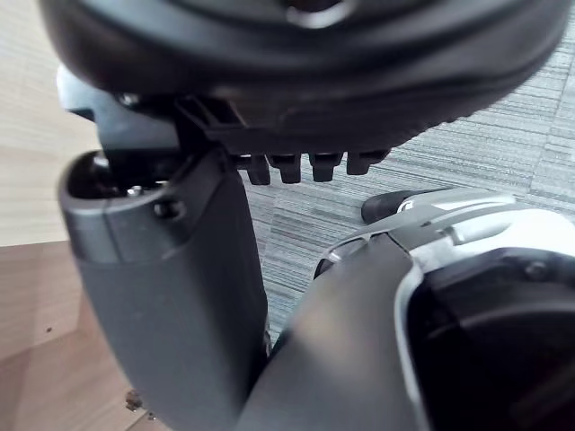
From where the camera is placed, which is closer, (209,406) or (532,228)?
(209,406)

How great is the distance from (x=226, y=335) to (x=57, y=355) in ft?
2.711

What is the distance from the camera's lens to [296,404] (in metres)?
0.064

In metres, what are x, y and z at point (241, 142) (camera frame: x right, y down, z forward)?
(-0.012, -0.018, 0.064)

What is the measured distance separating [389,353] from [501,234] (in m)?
0.064

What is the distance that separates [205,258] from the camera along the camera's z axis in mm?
54

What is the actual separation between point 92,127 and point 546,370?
406 millimetres

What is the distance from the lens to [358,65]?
0.043 metres

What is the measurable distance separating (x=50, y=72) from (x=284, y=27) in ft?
1.115

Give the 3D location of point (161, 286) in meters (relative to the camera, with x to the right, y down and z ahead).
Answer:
(-0.025, 0.013, 0.051)

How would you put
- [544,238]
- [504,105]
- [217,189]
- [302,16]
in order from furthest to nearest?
1. [504,105]
2. [544,238]
3. [217,189]
4. [302,16]

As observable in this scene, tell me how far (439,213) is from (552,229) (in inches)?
1.54

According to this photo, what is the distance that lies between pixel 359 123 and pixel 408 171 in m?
0.551

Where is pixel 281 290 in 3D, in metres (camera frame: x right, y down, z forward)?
(-0.029, 0.171, 0.650)

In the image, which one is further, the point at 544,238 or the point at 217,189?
the point at 544,238

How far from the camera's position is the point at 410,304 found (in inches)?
2.96

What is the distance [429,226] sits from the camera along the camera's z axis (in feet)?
0.362

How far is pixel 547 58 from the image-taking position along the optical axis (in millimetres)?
51

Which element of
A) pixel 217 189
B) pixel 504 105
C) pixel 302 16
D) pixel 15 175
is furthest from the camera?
pixel 504 105

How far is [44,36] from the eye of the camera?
24.5 cm

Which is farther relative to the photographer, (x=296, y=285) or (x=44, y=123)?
(x=296, y=285)

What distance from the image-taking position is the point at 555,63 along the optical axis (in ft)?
1.564

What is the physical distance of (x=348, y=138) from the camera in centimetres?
6.6
